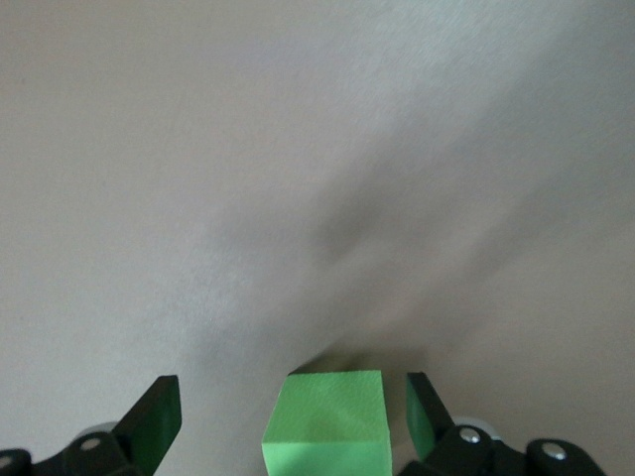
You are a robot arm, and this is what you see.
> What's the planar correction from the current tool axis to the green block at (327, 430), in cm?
Approximately 1.5 centimeters right and 3.8 centimeters down.
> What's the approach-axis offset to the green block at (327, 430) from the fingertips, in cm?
Around 2.1 centimeters to go.
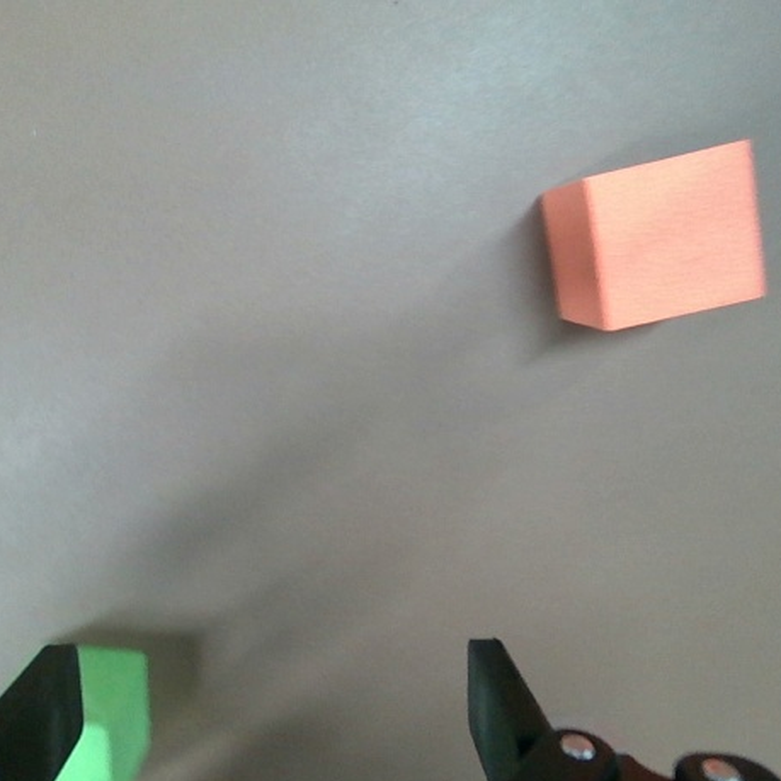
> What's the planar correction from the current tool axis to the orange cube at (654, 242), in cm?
Approximately 13.5 centimeters right and 11.2 centimeters up.
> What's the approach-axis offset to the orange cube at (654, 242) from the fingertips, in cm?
Around 9.1 centimeters to go.
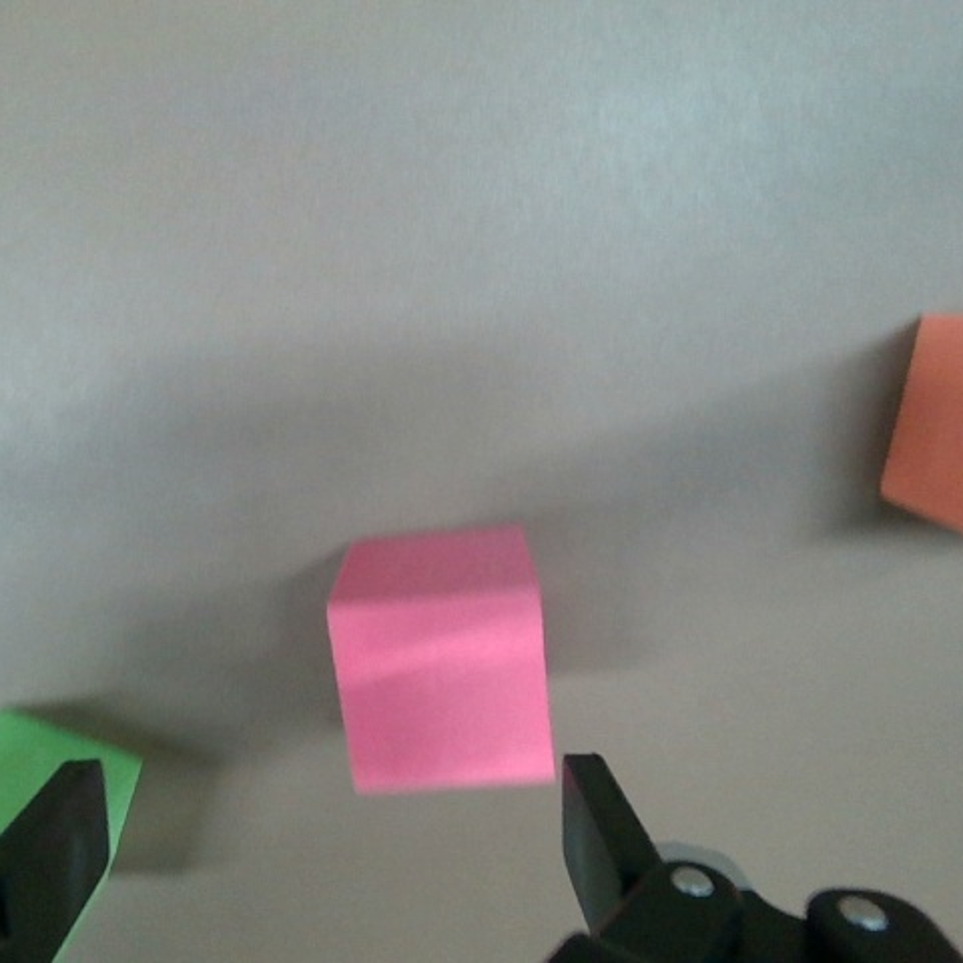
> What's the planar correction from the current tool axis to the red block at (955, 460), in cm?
Approximately 17.2 centimeters right and 6.0 centimeters up.
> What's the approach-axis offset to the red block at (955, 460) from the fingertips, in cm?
Around 5.9 centimeters to go.
